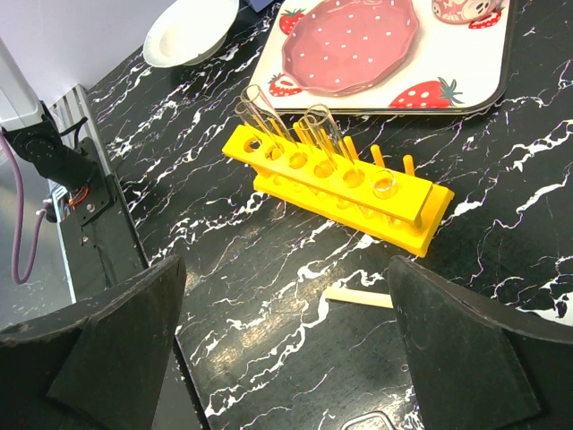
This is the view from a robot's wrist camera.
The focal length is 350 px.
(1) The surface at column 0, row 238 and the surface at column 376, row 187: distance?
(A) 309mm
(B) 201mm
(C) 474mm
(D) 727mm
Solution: D
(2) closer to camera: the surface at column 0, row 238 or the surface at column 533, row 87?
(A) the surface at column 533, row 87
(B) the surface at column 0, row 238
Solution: A
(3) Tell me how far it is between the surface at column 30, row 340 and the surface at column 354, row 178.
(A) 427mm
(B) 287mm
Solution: B
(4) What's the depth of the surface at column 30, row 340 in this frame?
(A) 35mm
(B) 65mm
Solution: B
